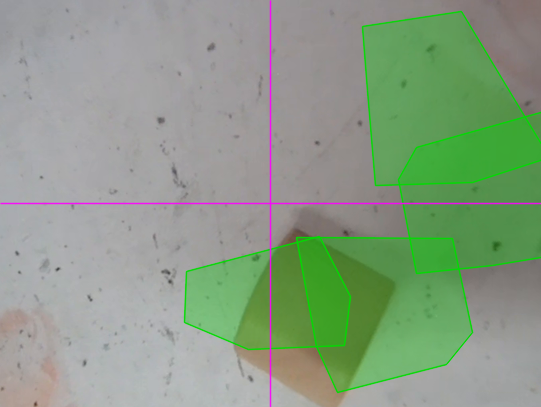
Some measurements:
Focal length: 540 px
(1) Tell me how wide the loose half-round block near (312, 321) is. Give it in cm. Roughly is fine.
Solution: ~3 cm
